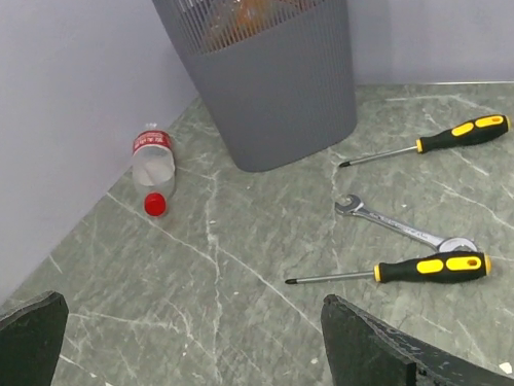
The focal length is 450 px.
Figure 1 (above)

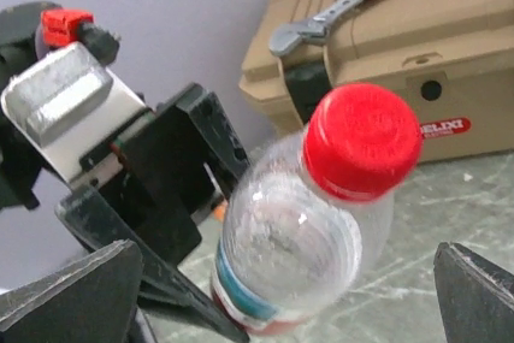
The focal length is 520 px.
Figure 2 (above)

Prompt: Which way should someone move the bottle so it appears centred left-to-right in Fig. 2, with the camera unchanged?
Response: Left.

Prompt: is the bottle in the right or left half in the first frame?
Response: Left.

